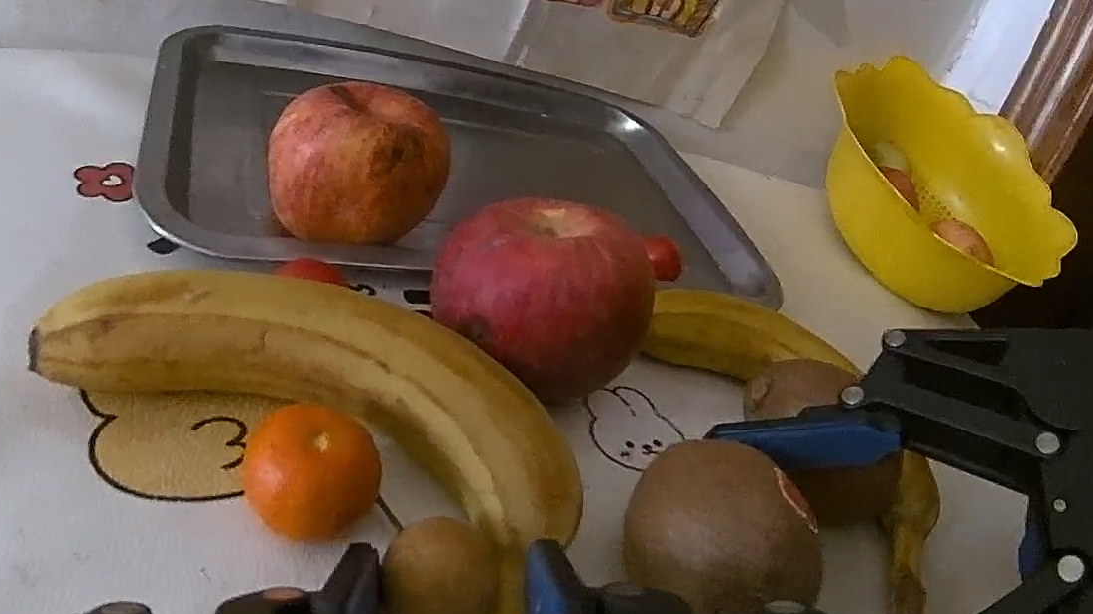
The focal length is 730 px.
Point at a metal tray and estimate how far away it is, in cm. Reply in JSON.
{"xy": [222, 80], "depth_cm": 34.0}
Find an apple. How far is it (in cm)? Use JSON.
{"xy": [546, 283], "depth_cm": 20.4}
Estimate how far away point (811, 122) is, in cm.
51.2
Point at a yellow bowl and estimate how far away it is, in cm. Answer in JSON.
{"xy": [971, 166], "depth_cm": 48.1}
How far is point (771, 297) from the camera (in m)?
0.343
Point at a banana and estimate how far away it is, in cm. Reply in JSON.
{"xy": [150, 331], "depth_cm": 17.3}
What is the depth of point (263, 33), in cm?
36.1
